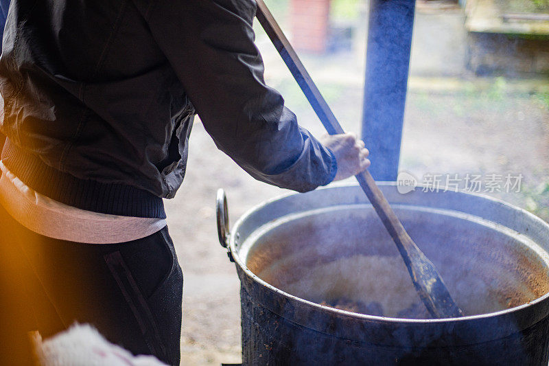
Question: Quick one: is the trouser pocket at (137,304) under 0.01 m wide?
Answer: no

Question: Whats the length of the trouser pocket at (137,304)
Measure in meters. Tell me briefly.
Answer: End to end, the trouser pocket at (137,304) spans about 0.20 m.

Question: What's the camera depth reading for the trouser pocket at (137,304)? Measure in meters. Tell me briefly.
Answer: The trouser pocket at (137,304) sits 1.22 m from the camera.

